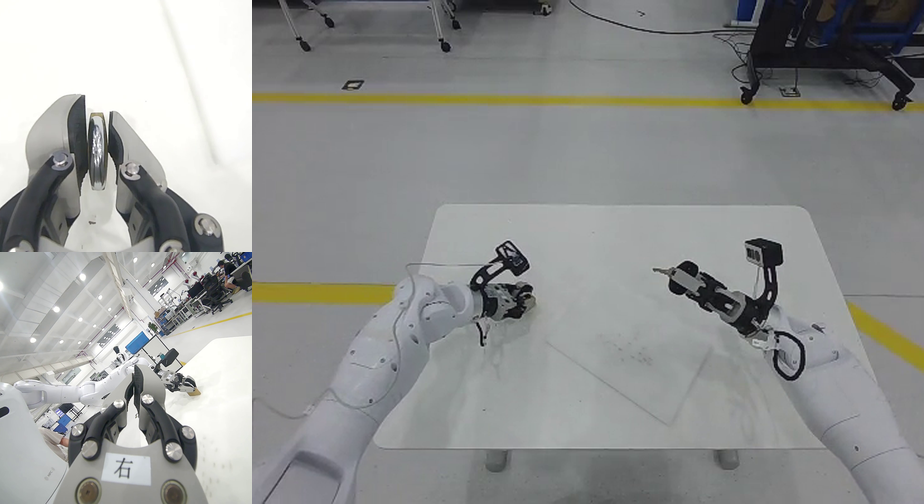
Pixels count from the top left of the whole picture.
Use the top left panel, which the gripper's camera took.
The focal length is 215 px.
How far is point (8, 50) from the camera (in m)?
0.157
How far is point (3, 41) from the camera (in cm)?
15.8
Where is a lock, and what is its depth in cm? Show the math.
Pixel: (96, 149)
Edges: (97, 112), (99, 190)
Size in the image = √((99 − 97)² + (190 − 112)²) = 78 px
Actual size ≈ 4.2 cm
Distance = focal length × actual size ÷ size in the image = 215 × 4.2 ÷ 78 = 11.6 cm
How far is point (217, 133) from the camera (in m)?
0.164
